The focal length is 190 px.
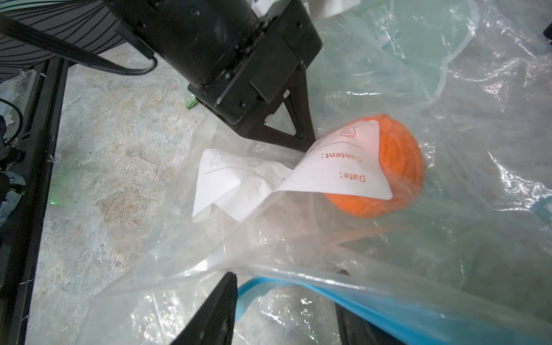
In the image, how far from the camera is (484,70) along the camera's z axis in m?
0.195

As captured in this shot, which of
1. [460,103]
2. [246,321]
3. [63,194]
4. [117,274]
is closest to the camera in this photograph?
[246,321]

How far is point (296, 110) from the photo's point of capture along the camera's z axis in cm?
14.3

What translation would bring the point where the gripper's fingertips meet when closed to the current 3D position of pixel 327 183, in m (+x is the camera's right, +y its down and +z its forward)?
(0.023, -0.044, 0.002)

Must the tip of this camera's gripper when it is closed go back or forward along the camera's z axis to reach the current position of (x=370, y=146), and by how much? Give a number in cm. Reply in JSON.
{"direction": "forward", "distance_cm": 1.9}

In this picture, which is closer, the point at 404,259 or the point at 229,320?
the point at 229,320

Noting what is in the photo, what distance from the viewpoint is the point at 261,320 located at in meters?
0.135

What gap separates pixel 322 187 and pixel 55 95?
17.35 inches

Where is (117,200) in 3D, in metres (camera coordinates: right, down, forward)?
(-0.169, 0.029, 0.199)

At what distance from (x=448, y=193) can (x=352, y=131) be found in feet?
0.330

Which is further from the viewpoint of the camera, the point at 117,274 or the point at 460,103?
the point at 460,103

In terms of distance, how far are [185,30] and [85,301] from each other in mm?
210

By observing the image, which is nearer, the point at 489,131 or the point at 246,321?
the point at 246,321

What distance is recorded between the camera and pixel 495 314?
0.118m

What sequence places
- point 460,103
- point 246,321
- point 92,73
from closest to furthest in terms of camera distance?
point 246,321 < point 460,103 < point 92,73

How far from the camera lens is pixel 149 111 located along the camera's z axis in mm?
255

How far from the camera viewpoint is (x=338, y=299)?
0.249 ft

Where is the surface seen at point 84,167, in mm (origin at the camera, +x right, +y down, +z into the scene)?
(-229, -3, 226)

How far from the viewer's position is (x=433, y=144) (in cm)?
17.2

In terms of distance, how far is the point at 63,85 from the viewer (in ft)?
1.024

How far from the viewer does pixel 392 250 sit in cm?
14.2

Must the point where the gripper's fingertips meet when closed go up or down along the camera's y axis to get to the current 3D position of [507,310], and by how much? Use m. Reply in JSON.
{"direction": "down", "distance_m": 0.030}

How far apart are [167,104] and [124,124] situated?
0.059 m

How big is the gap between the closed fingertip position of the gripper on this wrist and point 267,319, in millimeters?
61

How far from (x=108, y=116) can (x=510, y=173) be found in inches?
17.09

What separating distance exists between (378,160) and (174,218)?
6.96 inches

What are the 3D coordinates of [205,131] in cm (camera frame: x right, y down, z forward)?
(-8.8, -4.2, 22.5)
